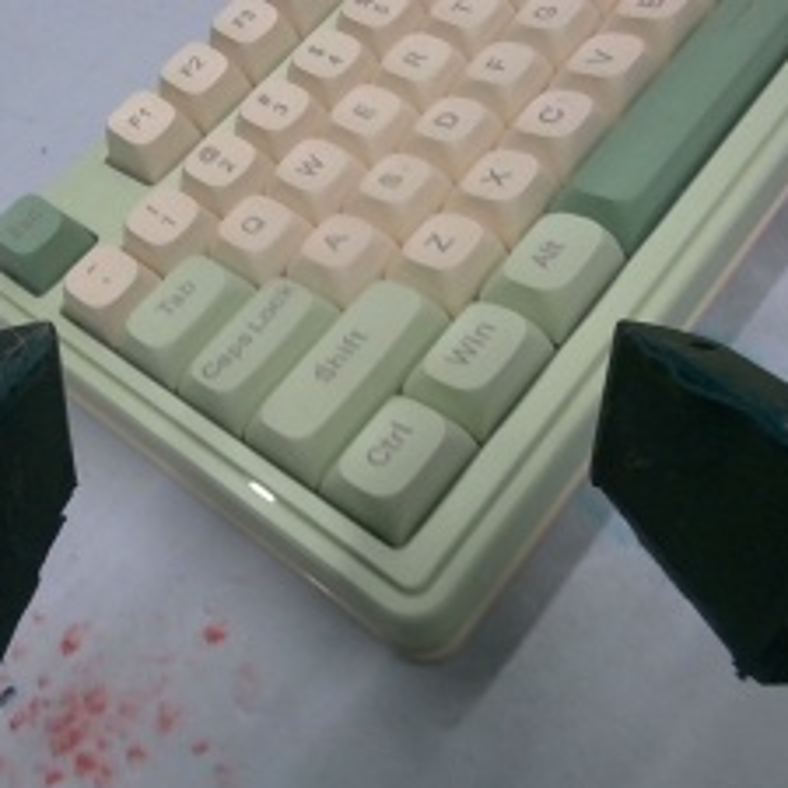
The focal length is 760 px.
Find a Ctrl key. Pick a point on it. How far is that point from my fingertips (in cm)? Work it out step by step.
Where the fingertips would meet: at (328, 388), depth: about 10.8 cm
Ctrl key: at (397, 460), depth: about 12.4 cm
Forward = object depth - fingertip depth = 12.4 - 10.8 = 1.6 cm
Right of the fingertips: about 1.2 cm
Down from the fingertips: about 1.1 cm
Total distance = sqrt(forward^2 + right^2 + down^2) = sqrt(1.6^2 + 1.2^2 + 1.1^2) = 2.3 cm
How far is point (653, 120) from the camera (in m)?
0.146
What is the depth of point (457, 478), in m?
0.128
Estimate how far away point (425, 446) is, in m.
0.124
